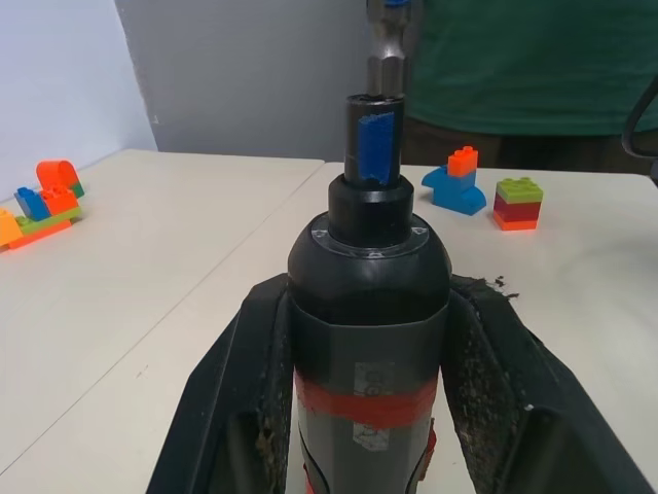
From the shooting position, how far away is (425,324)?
0.246 ft

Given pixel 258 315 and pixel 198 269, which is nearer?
pixel 258 315

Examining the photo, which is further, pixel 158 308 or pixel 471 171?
pixel 471 171

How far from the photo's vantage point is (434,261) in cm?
7.5

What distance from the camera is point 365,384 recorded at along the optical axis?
0.08 metres

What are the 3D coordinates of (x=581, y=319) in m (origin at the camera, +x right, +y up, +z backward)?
(0.167, -0.047, -0.268)

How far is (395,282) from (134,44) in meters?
0.81

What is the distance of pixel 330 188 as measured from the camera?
7.7 cm

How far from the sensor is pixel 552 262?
32.6cm

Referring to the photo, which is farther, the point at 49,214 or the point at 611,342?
the point at 49,214

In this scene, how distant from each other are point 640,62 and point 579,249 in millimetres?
336

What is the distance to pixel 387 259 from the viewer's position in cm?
7.2

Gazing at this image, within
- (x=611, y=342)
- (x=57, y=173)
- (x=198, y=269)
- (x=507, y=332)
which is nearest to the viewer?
(x=507, y=332)

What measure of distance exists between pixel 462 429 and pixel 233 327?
48mm

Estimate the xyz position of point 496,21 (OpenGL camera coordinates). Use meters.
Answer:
(0.214, 0.294, -0.517)

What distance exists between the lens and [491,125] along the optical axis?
0.59m

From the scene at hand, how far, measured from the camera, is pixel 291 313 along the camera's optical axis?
0.08 meters

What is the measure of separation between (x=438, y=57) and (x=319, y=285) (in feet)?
2.03

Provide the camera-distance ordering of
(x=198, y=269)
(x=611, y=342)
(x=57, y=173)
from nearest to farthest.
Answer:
(x=611, y=342), (x=198, y=269), (x=57, y=173)

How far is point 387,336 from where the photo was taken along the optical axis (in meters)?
0.07

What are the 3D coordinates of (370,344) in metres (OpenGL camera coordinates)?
(0.007, -0.017, -0.074)

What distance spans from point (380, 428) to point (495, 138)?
60.5cm
